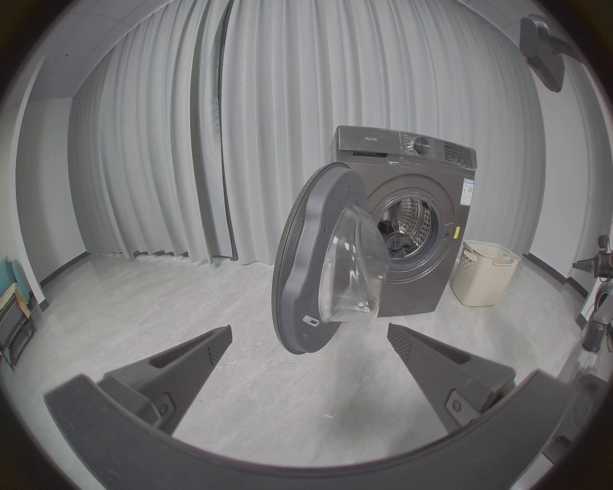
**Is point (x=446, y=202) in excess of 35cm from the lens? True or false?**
True

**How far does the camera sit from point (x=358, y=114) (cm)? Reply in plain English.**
Point (x=358, y=114) sits 86.1cm from the camera.

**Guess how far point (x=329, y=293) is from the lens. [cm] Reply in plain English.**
The depth of point (x=329, y=293) is 28.5cm.

